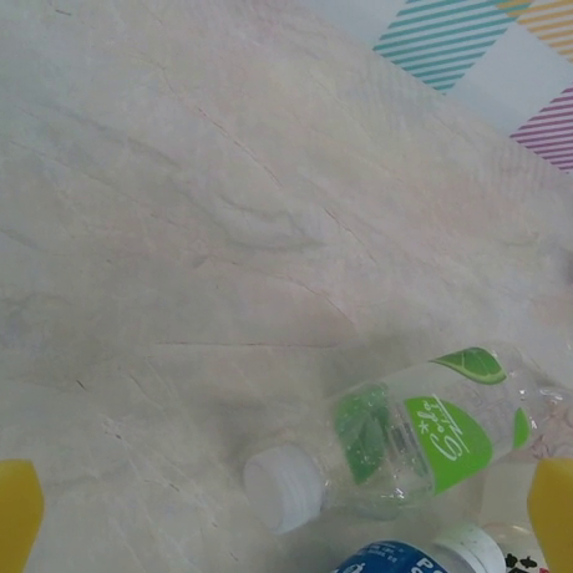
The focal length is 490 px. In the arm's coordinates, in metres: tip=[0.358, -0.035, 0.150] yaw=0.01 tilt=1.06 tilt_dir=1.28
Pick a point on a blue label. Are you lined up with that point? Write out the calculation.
Blue label: at (389, 569)
Going straight down, the gripper lands at: (127, 536)
Gap right in the image ≈ 0.092 m
Gap up in the image ≈ -0.012 m
Image right, in the arm's axes = (cos(yaw), sin(yaw)) = (cos(0.01), sin(0.01)) = (1.000, 0.010)
Image up, in the arm's axes = (-sin(yaw), cos(yaw)) = (-0.010, 1.000)
Move = gap right · image right + gap up · image up = 0.092 · (1.000, 0.010) + (-0.012) · (-0.010, 1.000) = (0.092, -0.011) m
Target = tip + move = (0.358, -0.035) + (0.092, -0.011) = (0.450, -0.046) m
Distance to move = √(0.092² + (-0.011)²) = 0.093 m
Lined up (within 0.02 m)? 0.093 ≥ 0.02, so no
